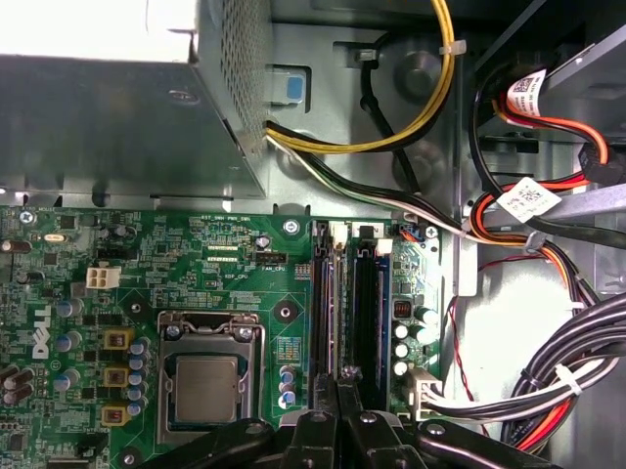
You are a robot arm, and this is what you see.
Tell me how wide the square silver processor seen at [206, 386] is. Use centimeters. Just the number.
3.1
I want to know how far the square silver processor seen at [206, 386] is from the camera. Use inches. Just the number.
7.4
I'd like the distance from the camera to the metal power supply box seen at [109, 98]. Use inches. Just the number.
2.9
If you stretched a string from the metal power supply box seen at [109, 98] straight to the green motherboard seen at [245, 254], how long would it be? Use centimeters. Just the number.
13.0
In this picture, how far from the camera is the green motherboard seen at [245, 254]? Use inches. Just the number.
7.8
